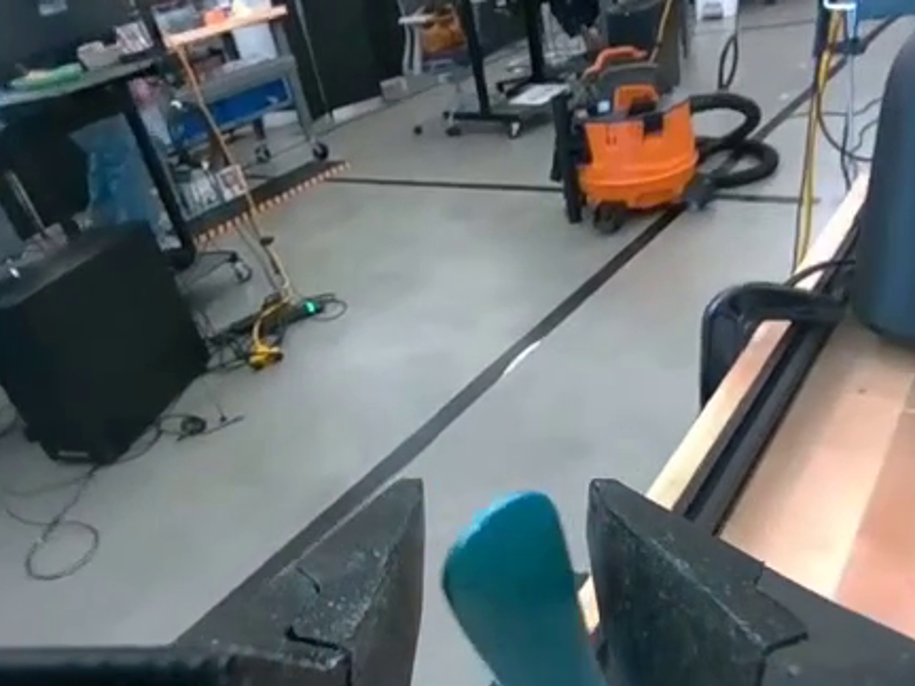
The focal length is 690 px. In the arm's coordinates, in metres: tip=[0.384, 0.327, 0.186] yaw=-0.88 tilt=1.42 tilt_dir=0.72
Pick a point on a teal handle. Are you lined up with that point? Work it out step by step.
Teal handle: at (507, 568)
Spot straight below the gripper: below the image
Offset right in the image ≈ -0.001 m
Offset up in the image ≈ -0.015 m (measured in the arm's xy plane; from this camera angle, the point appears above the landing spot)
Image right, in the arm's axes = (cos(yaw), sin(yaw)) = (cos(-0.88), sin(-0.88)) = (0.637, -0.771)
Image up, in the arm's axes = (-sin(yaw), cos(yaw)) = (0.771, 0.637)
Move = offset right × image right + offset up × image up = -0.001 × (0.637, -0.771) + (-0.015) × (0.771, 0.637) = (-0.012, -0.009) m
New position = tip + move = (0.384, 0.327) + (-0.012, -0.009) = (0.372, 0.318) m
Distance to move = √((-0.012)² + (-0.009)²) = 0.015 m
Lined up (within 0.02 m)? 0.015 < 0.02, so yes
